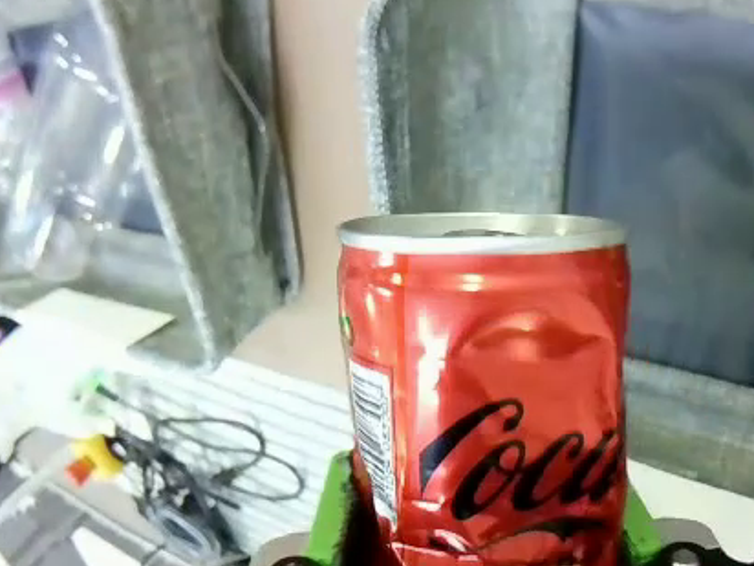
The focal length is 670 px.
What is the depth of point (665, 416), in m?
0.313
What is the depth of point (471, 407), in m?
0.099
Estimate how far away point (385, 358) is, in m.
0.101
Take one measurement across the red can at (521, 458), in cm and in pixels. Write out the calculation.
Real span ≈ 4.6 cm
Endpoints: (357, 458), (624, 458)
Span in pixels = 624 - 357 = 267 px
